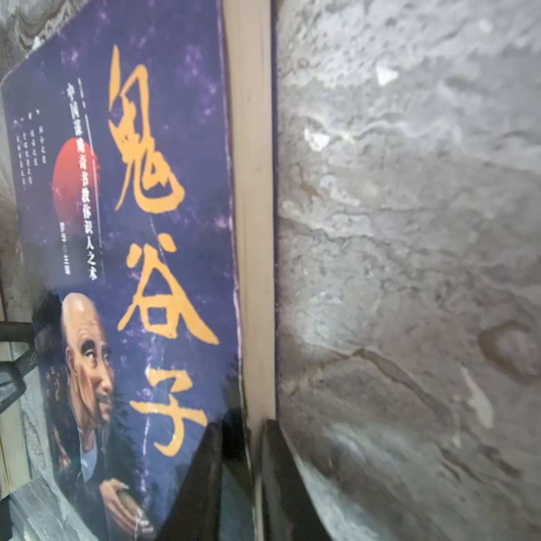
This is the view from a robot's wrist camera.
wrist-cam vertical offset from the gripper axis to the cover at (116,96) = up: 9.0cm
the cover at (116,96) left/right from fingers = left: 4.7cm
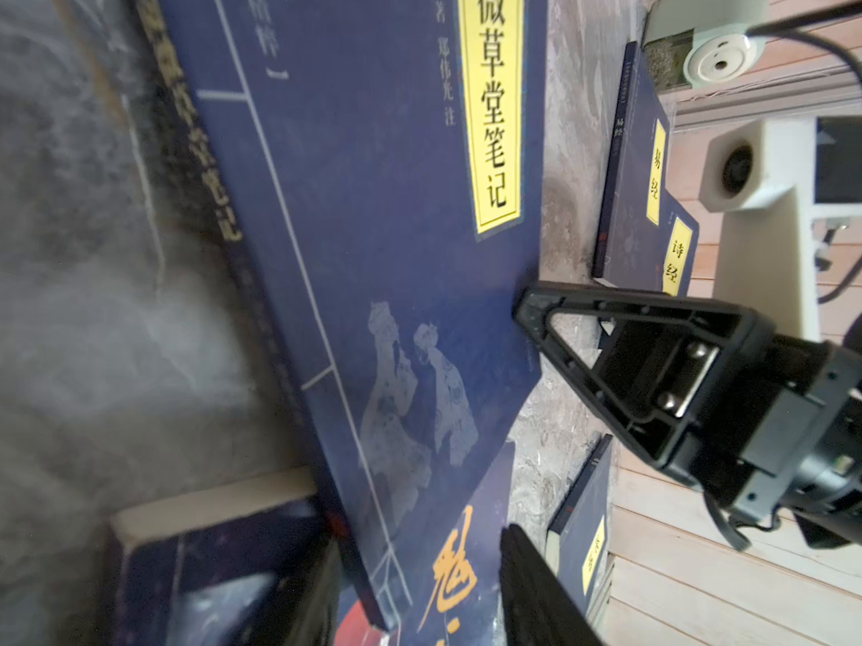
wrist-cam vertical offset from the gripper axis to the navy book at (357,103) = up: 9.2cm
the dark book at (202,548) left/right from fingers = left: 4.0cm
